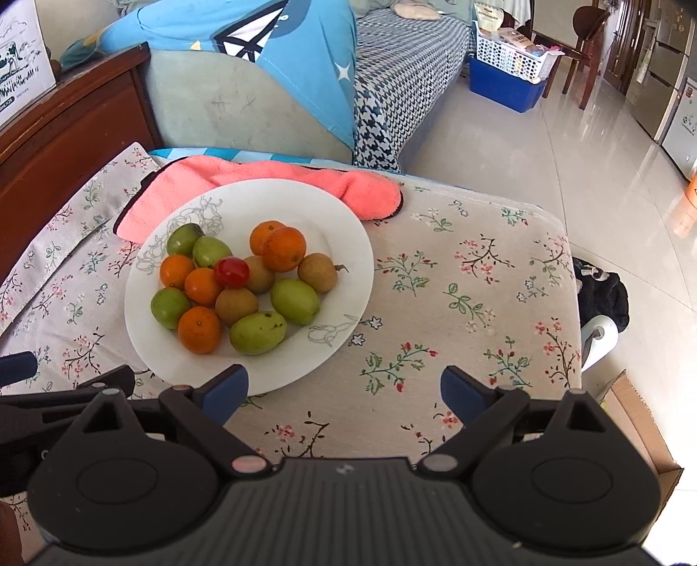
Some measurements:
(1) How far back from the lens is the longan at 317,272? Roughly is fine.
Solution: ~22 cm.
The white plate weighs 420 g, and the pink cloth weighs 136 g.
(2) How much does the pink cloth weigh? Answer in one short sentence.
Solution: The pink cloth weighs 136 g.
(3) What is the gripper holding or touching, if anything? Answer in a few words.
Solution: Nothing between its fingers.
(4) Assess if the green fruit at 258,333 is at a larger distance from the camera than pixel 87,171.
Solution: No.
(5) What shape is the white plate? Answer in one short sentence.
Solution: The white plate is round.
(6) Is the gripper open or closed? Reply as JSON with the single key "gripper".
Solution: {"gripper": "open"}
